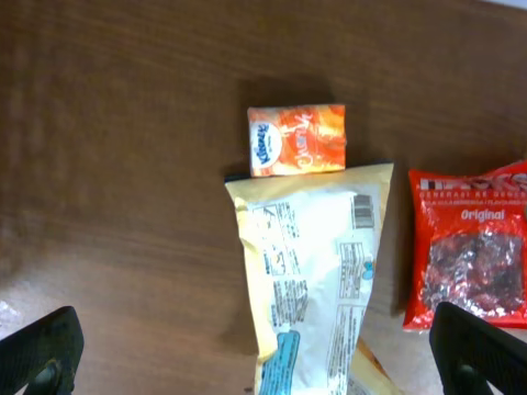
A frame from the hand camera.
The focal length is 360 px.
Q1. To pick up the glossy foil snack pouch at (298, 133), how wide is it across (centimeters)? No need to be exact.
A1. 5cm

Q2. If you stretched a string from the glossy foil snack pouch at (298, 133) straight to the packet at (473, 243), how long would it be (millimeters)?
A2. 165mm

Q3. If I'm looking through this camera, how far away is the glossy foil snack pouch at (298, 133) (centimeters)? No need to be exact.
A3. 27cm

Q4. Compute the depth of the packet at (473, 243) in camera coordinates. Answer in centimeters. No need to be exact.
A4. 28cm

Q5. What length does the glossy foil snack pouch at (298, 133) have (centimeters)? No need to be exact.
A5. 7cm

